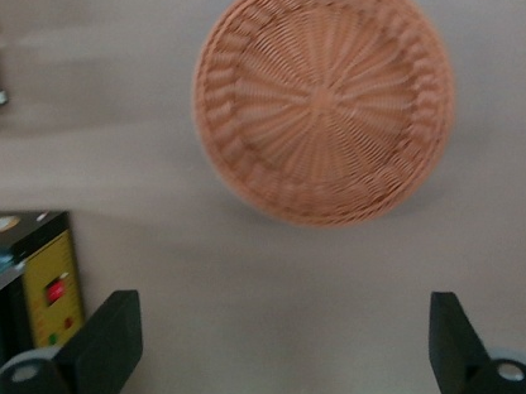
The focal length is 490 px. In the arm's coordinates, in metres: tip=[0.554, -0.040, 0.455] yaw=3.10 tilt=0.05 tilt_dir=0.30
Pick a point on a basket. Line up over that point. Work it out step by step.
Basket: pixel (323, 96)
Where the gripper would land: (329, 119)
Error right in the picture ≈ -0.007 m
Error up in the picture ≈ 0.028 m
Picture right, in the arm's axes = (cos(yaw), sin(yaw)) = (cos(3.10), sin(3.10)) = (-0.999, 0.042)
Picture up, in the arm's axes = (-sin(yaw), cos(yaw)) = (-0.042, -0.999)
Move = error right · picture right + error up · picture up = -0.007 · (-0.999, 0.042) + 0.028 · (-0.042, -0.999) = (0.006, -0.028) m
Goal = tip + move = (0.554, -0.040) + (0.006, -0.028) = (0.560, -0.068) m
Distance to move = √(0.006² + (-0.028)²) = 0.029 m
Already lined up (within 0.02 m)? 0.029 ≥ 0.02, so no
